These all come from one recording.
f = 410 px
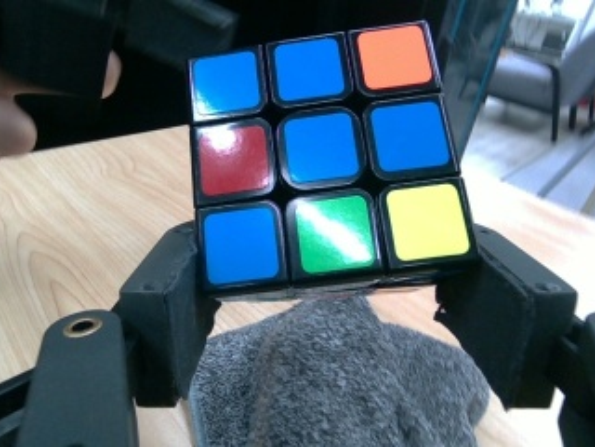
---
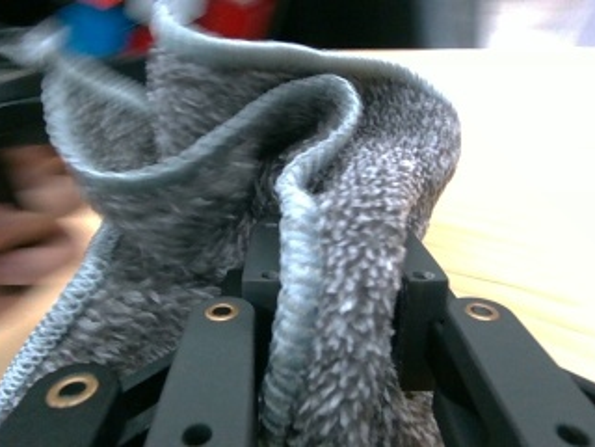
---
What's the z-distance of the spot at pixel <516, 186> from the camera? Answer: 28.5 centimeters.
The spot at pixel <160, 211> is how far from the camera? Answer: 11.7 centimeters.
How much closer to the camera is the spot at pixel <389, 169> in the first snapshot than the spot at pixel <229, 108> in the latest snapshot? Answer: 3.4 centimeters.
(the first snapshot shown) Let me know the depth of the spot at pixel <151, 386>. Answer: 6.7 centimeters.
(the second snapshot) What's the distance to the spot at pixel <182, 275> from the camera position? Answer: 13.2 centimeters.
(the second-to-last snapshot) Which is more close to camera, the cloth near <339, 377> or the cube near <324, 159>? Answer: The cube.
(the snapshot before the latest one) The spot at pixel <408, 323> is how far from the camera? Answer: 27.4 centimeters.
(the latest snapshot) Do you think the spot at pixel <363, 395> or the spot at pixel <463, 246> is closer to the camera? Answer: The spot at pixel <363, 395>.
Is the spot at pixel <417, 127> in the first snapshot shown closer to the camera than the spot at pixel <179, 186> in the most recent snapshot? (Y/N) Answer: Y.
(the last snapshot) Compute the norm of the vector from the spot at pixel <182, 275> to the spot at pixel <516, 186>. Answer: 24.9 centimeters.
